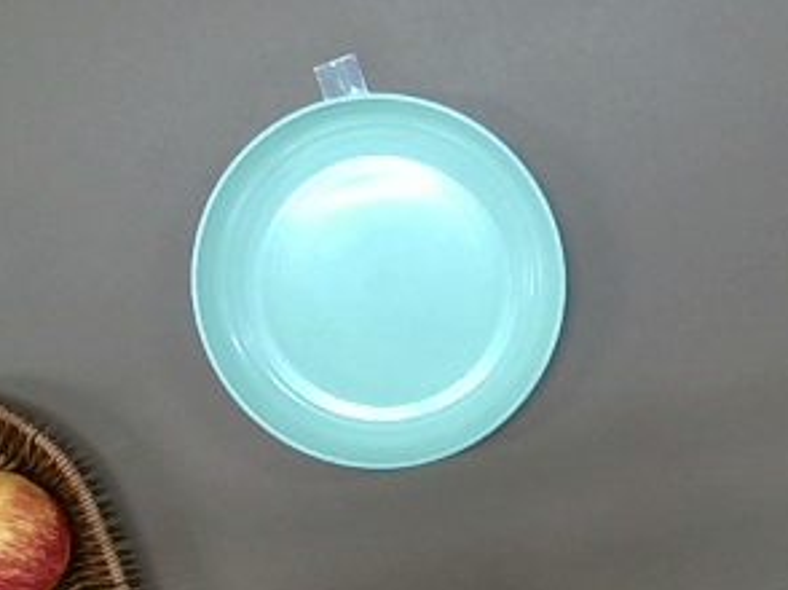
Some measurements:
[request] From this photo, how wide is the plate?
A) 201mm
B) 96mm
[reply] A)
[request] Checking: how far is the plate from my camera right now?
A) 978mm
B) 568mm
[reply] B)
